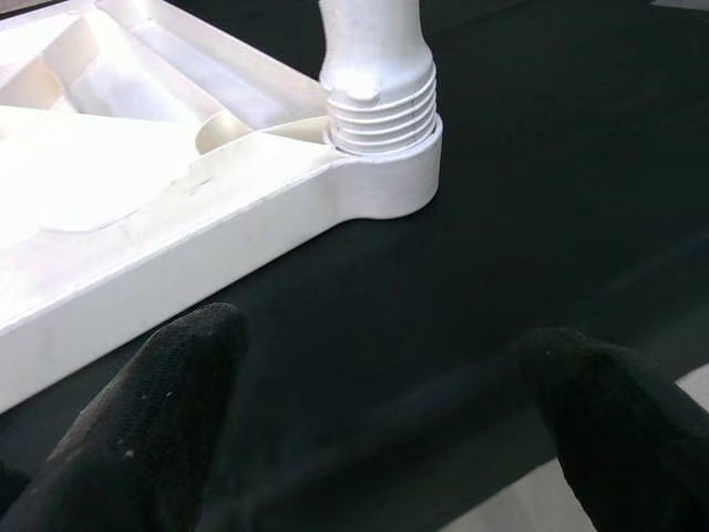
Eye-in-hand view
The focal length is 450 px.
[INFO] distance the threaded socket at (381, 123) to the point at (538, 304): 9.5 cm
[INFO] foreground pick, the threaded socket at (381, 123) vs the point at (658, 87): the threaded socket at (381, 123)
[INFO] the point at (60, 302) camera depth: 15.9 cm
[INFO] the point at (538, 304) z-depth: 17.6 cm
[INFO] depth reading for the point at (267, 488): 14.5 cm
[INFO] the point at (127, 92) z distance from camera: 32.0 cm
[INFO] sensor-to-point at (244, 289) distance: 19.6 cm
